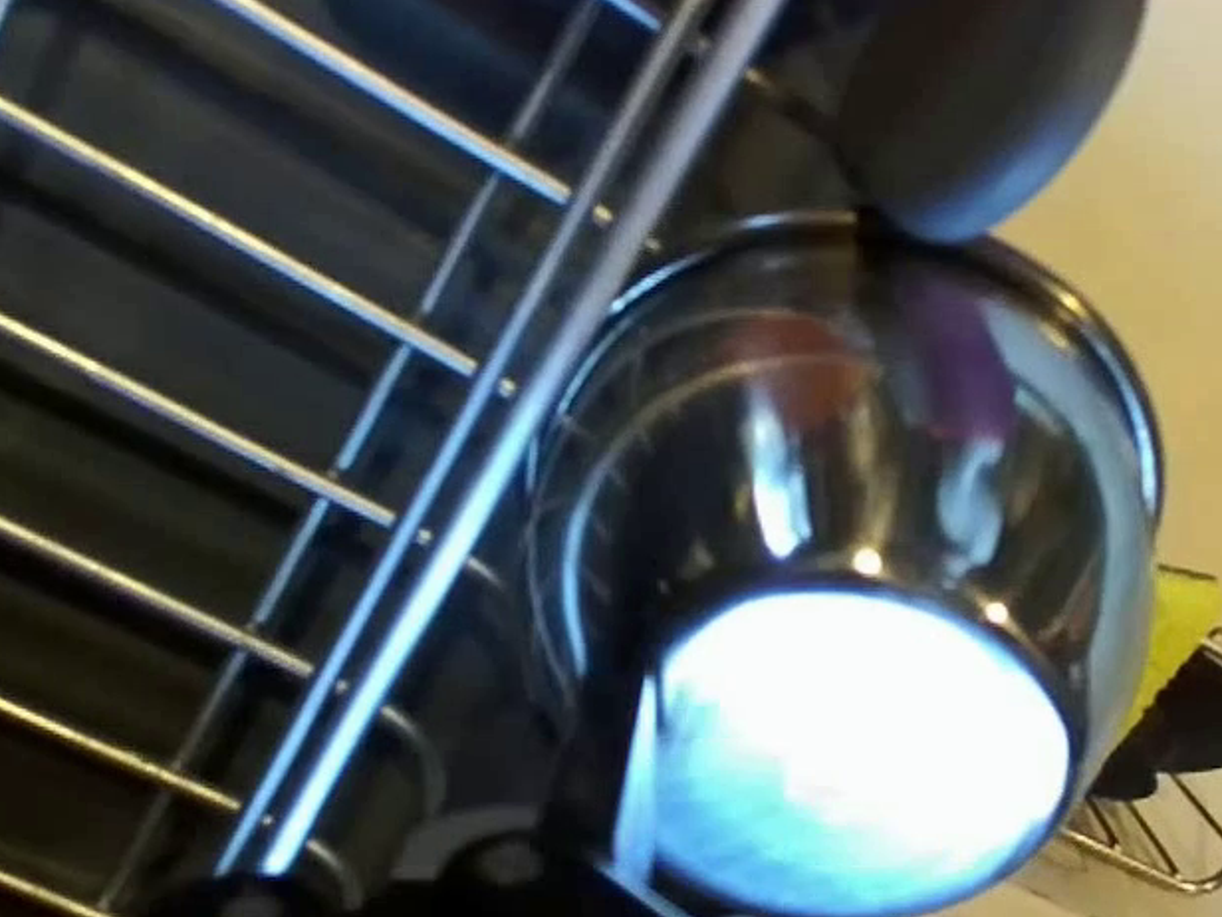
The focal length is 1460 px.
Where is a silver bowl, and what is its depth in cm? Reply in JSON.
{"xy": [844, 467], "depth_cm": 16.0}
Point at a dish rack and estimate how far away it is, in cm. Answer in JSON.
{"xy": [68, 229], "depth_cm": 24.2}
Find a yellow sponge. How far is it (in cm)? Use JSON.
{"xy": [1189, 590], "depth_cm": 38.3}
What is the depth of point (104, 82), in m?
0.234
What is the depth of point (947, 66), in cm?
16.2
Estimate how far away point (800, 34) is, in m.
0.237
